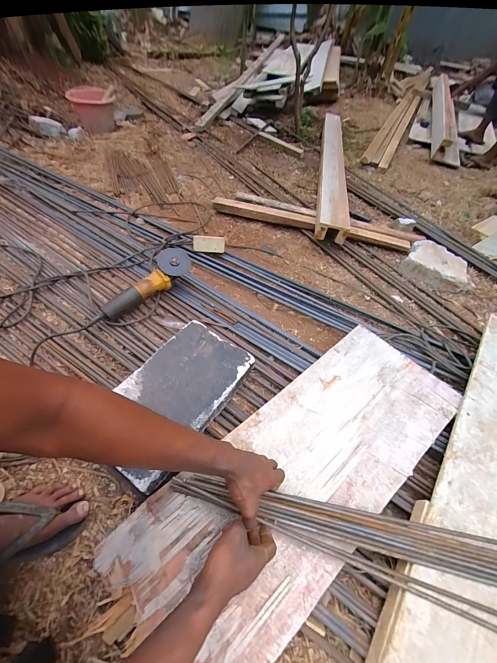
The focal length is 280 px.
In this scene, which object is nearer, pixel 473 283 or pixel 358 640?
pixel 358 640

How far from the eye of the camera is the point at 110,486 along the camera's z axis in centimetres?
58.8

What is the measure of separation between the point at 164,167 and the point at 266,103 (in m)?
1.389

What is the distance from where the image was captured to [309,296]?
97.5 cm

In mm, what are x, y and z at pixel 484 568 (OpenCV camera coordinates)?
(404, 406, 482)

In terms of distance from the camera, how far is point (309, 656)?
1.523 ft

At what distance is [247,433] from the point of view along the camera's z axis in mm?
617

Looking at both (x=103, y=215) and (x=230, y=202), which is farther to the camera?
(x=230, y=202)

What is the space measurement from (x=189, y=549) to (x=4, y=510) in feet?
1.100

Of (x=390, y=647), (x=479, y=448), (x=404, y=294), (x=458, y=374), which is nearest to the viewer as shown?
(x=390, y=647)

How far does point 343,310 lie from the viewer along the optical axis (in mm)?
943

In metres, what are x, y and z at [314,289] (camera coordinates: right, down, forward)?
(0.235, -0.150, 1.001)

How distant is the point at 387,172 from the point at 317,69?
3.502ft

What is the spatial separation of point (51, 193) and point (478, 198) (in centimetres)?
217.3

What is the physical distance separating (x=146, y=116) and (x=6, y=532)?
2.641 metres

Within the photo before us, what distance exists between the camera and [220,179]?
1.460 meters

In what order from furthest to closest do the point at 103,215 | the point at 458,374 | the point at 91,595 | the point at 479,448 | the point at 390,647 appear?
the point at 103,215 > the point at 458,374 > the point at 479,448 > the point at 91,595 > the point at 390,647

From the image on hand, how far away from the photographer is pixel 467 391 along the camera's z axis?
26.37 inches

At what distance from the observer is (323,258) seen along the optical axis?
1.127 m

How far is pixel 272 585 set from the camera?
18.22 inches

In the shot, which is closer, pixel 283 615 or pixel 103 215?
pixel 283 615

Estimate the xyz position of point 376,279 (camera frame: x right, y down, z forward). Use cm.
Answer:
(49.0, -20.1, 107.7)

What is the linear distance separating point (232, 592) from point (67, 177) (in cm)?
165.8
